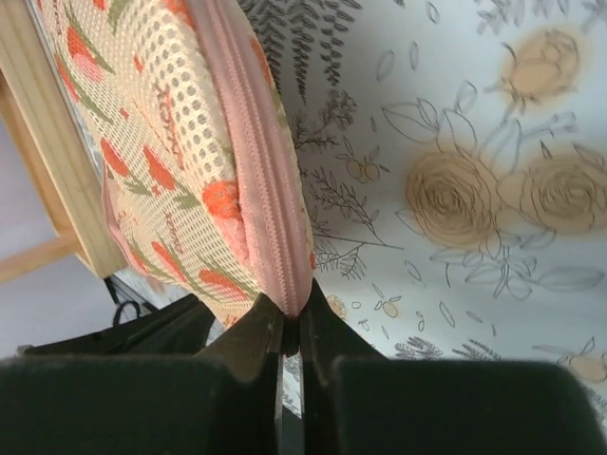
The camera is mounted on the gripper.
The estimated depth of the spot at (404,338) from the camera is 21.8 centimetres.
The spot at (548,215) lies at roughly 13.6 centimetres from the camera.
In the real scene, the spot at (90,113) and the spot at (548,215) are separated by 19.9 centimetres, point to point.
Looking at the spot at (90,113) and the spot at (245,79), the camera sits closer to the spot at (245,79).
